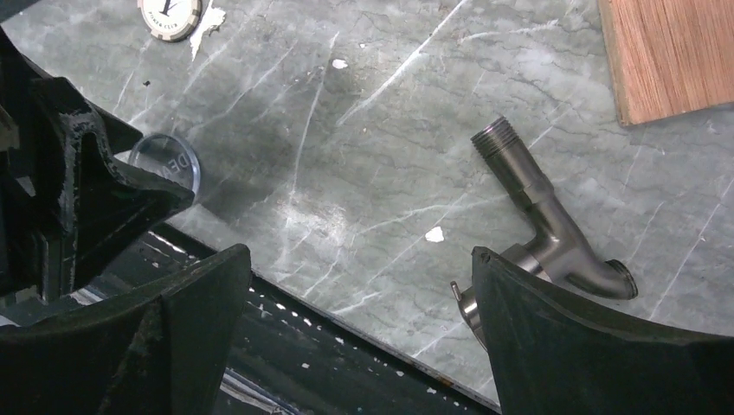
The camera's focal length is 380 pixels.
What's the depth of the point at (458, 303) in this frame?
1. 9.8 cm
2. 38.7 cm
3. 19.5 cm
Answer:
3
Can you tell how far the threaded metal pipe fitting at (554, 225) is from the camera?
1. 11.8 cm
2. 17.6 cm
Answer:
2
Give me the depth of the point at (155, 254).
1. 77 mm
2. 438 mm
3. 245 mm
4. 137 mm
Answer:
3
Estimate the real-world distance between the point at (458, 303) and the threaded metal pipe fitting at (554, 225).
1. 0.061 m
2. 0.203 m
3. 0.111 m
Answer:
1
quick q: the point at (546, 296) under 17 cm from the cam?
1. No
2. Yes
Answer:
2
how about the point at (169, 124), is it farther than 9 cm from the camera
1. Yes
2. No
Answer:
1
